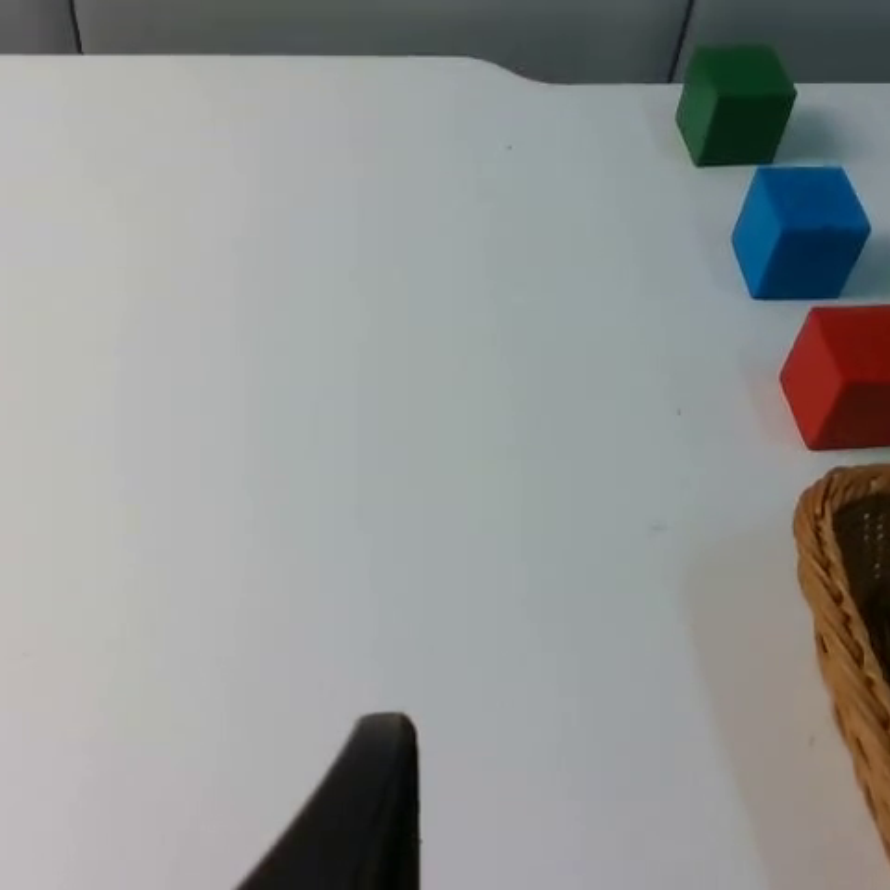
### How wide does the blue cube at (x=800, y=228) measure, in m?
Just about 0.073m.

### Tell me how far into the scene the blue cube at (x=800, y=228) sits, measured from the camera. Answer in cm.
Estimated at 58.7cm.

